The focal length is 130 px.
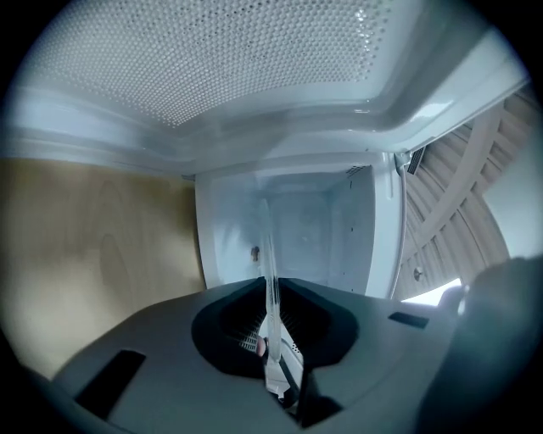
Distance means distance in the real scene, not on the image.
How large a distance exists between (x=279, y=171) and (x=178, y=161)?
10.1 centimetres

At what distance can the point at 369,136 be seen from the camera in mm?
67

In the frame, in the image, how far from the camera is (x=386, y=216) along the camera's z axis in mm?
100

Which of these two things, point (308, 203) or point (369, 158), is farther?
point (308, 203)

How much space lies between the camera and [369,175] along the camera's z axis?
0.346 ft

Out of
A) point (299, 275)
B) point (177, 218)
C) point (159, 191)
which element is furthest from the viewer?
point (299, 275)

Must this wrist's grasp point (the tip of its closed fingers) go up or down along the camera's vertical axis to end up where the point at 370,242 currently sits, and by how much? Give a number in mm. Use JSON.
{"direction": "up", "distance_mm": 27}

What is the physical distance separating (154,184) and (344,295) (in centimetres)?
19.9

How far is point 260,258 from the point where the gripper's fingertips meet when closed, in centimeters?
20.0

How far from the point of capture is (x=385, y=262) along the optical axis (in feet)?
0.33

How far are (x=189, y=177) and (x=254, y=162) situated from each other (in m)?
0.09

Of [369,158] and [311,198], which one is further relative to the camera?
[311,198]

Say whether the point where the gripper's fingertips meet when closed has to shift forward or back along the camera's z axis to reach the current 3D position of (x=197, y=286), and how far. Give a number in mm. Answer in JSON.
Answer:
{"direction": "forward", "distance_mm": 56}

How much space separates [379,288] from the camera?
10.4 cm

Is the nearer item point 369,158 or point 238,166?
point 369,158

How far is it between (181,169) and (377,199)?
203 mm

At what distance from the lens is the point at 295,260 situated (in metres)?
0.36

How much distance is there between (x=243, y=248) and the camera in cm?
23.7

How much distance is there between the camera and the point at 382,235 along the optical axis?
102mm

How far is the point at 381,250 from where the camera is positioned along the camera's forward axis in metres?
0.10

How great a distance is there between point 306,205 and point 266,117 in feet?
0.98

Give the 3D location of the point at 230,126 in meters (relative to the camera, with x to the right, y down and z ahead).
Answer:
(-0.026, -0.057, 0.070)

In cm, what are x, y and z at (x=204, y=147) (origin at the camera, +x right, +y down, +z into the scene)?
(-5.3, -5.5, 8.8)

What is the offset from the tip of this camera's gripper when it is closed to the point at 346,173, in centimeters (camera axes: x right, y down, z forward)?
(7.9, -10.4, 2.3)

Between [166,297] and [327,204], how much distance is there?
1.239 feet

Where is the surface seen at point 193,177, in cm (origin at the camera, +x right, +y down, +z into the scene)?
(-10.0, -5.1, 14.8)

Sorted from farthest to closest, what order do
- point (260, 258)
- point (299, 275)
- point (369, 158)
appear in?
point (299, 275), point (260, 258), point (369, 158)
